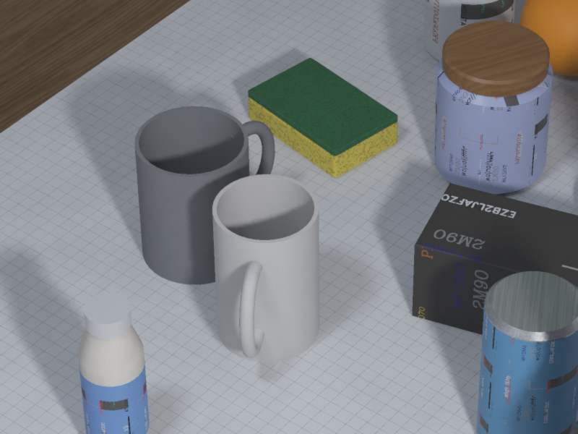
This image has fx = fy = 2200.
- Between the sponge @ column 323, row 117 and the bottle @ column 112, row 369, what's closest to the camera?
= bottle
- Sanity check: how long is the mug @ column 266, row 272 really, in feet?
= 0.4
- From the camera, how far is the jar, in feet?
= 5.3
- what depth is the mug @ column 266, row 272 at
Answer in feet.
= 4.9
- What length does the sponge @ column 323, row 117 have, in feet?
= 0.4
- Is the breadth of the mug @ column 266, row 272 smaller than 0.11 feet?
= No
